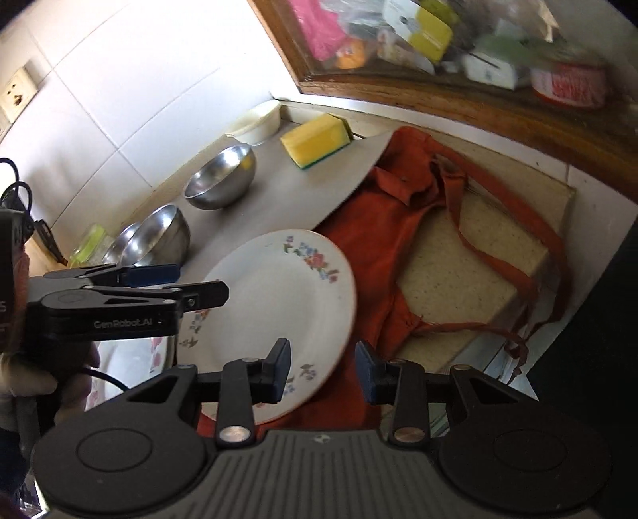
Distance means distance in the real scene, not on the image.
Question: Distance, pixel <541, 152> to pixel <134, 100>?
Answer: The distance is about 62.4 cm.

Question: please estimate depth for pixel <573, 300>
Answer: Approximately 18.8 cm.

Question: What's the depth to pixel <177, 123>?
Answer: The camera is 48.2 cm from pixel <177, 123>.

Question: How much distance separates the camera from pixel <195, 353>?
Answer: The camera is 24.3 cm from pixel <195, 353>.

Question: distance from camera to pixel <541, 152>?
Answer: About 15.2 cm.

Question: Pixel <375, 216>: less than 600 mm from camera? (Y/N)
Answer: Y

